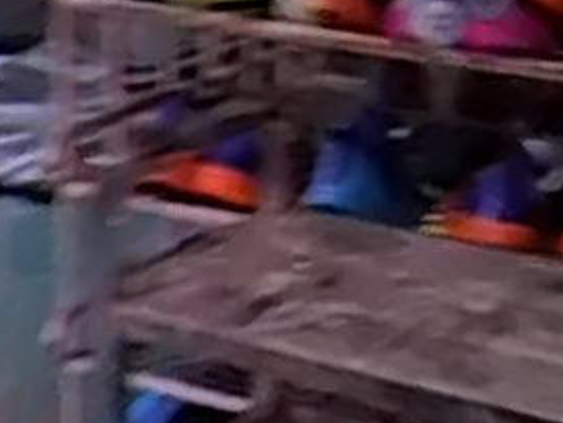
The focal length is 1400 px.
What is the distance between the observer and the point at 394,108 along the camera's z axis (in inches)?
67.17

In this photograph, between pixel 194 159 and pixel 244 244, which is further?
pixel 194 159

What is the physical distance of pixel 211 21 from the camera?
1.392m

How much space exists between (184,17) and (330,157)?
206 millimetres

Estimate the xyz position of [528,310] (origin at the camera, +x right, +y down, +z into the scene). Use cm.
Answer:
(20.5, 8.2, 114.8)

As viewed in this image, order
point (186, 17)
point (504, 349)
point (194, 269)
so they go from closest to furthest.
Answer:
1. point (504, 349)
2. point (194, 269)
3. point (186, 17)

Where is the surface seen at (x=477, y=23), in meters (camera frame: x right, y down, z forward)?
(0.181, -0.174, 1.281)

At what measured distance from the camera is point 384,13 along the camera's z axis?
1348 mm

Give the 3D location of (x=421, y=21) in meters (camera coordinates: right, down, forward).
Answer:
(0.133, -0.181, 1.321)

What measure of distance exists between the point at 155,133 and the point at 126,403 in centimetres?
34.1

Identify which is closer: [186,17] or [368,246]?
[368,246]

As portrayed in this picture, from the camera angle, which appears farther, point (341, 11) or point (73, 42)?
point (73, 42)

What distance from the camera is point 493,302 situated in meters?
1.140

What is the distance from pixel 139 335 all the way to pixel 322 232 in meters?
0.255

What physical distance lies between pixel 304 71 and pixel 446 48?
457mm

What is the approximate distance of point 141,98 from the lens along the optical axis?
1530 mm

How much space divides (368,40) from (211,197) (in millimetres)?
253

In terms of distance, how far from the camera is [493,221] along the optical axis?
1.330m

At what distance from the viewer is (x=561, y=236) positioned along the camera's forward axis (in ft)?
4.451

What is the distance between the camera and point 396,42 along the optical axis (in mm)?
1323

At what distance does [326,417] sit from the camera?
4.531 ft

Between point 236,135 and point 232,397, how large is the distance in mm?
280

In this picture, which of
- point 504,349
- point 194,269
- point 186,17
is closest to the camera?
point 504,349
